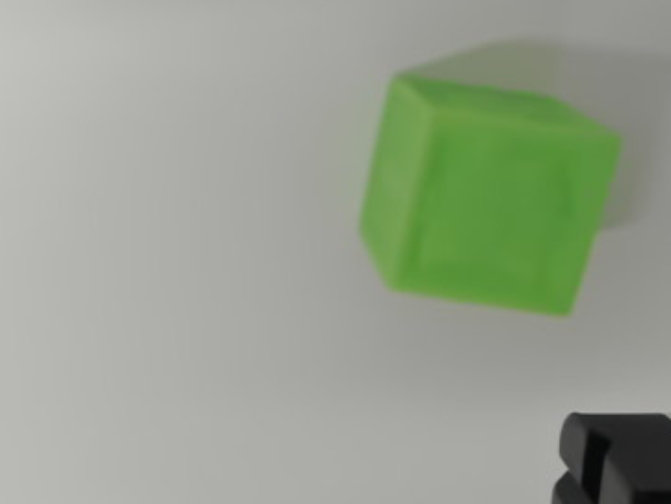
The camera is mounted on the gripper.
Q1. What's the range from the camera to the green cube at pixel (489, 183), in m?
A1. 0.26m

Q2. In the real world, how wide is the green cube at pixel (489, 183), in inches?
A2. 3in

